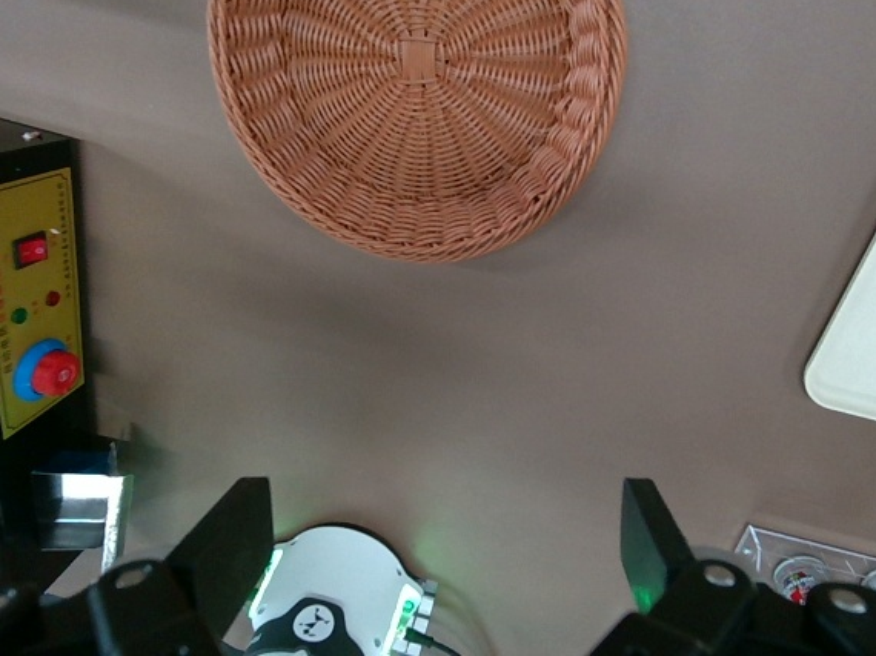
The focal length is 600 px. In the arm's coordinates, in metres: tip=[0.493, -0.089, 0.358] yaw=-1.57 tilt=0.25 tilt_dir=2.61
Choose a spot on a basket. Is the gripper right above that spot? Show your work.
Basket: pixel (417, 72)
Where the gripper would land: (529, 214)
Gap right in the picture ≈ -0.089 m
Gap up in the picture ≈ 0.098 m
Picture right, in the arm's axes = (cos(yaw), sin(yaw)) = (cos(-1.57), sin(-1.57)) = (0.001, -1.000)
Picture up, in the arm's axes = (-sin(yaw), cos(yaw)) = (1.000, 0.001)
Move = gap right * picture right + gap up * picture up = -0.089 * (0.001, -1.000) + 0.098 * (1.000, 0.001) = (0.098, 0.089) m
New position = tip + move = (0.493, -0.089) + (0.098, 0.089) = (0.591, 0.000) m
Length of the move = sqrt(0.098^2 + 0.089^2) = 0.132 m
Lined up (within 0.02 m)? 0.132 >= 0.02, so no
